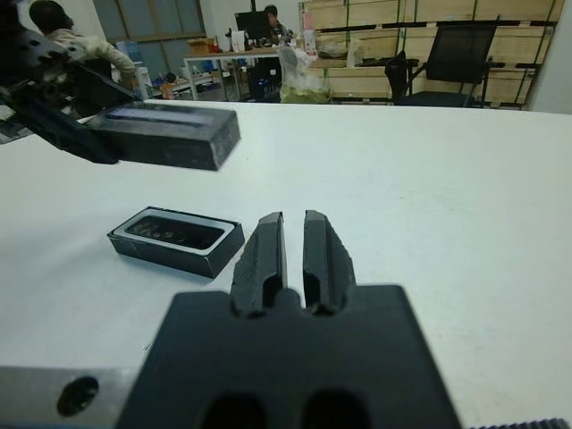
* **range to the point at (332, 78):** 243.1 centimeters
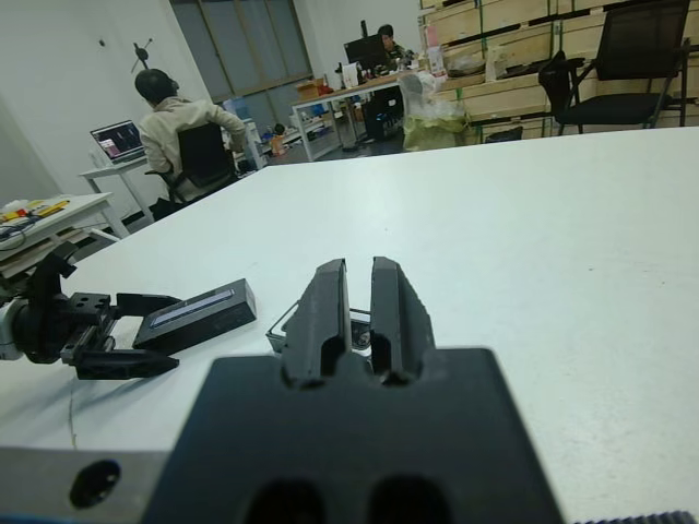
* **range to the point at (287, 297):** 35.2 centimeters
